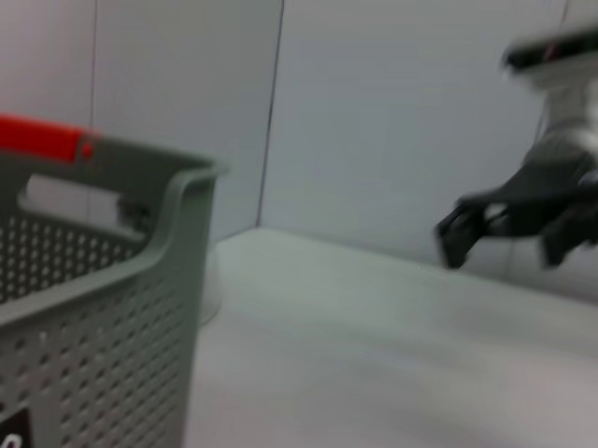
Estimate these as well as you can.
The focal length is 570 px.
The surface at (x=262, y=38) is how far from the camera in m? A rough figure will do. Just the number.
0.86
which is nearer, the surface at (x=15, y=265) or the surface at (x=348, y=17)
surface at (x=15, y=265)
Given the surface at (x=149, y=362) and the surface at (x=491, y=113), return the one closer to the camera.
surface at (x=149, y=362)
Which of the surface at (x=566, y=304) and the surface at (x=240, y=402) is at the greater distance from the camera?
surface at (x=566, y=304)
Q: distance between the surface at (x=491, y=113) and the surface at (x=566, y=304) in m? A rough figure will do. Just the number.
0.28
